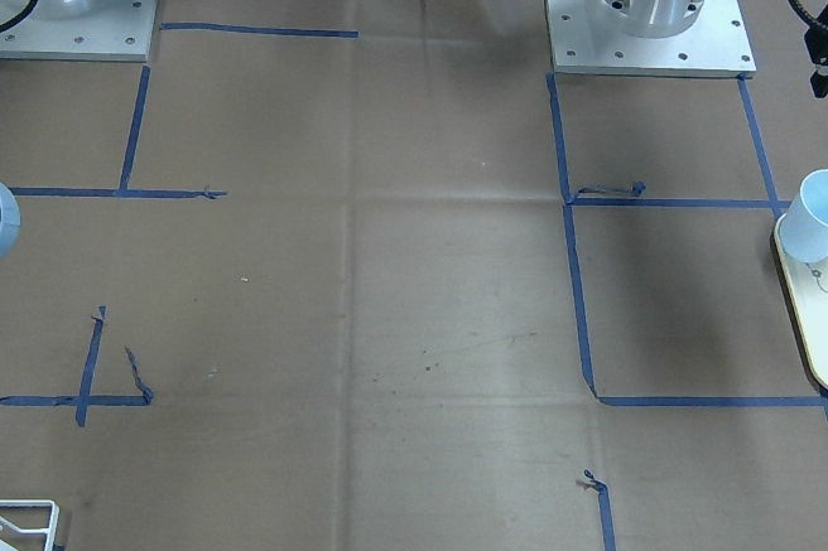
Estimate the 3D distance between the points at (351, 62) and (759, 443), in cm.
63.0
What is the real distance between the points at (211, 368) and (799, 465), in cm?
57.5
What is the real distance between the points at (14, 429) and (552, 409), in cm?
51.2
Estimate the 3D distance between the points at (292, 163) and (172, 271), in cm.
18.5
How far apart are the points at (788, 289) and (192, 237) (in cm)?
63.8
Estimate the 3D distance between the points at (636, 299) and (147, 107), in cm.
59.9
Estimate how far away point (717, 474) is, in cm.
83.5
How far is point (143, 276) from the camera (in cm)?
91.0
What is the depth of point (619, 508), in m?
0.813
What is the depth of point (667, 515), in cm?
81.6
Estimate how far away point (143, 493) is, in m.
0.801
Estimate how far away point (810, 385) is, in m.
0.883
